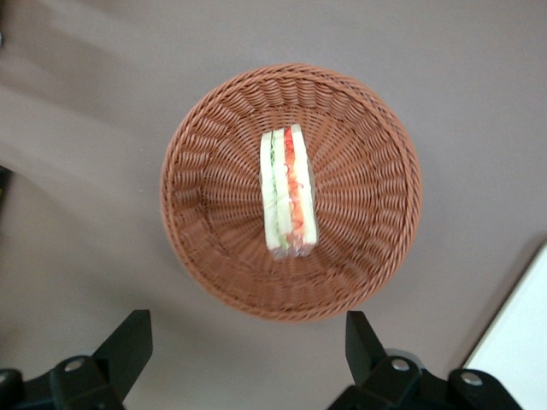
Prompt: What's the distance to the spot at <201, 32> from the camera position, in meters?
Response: 0.397 meters

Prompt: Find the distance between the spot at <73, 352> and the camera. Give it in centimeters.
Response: 48.9 centimeters

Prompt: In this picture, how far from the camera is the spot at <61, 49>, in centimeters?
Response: 41.2 centimeters

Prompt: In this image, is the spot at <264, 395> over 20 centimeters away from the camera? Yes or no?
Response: Yes

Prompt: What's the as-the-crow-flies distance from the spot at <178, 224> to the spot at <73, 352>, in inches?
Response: 11.3 inches

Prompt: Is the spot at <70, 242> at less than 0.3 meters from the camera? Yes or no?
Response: No

